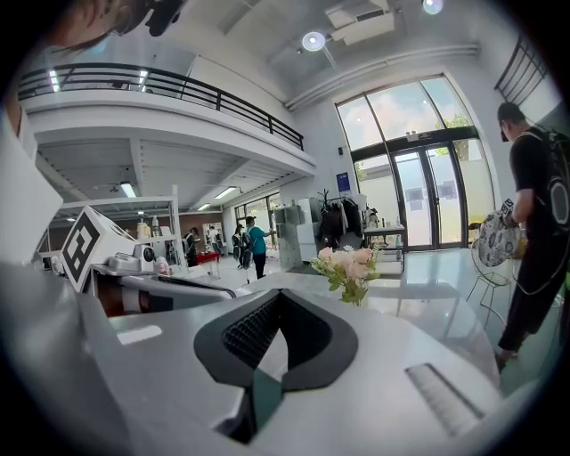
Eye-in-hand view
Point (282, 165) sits 275 centimeters from the camera.
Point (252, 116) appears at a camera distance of 249 centimeters.
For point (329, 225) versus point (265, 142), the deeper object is point (329, 225).
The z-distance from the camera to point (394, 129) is 228 centimeters.
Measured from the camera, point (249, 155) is 217 centimeters away.
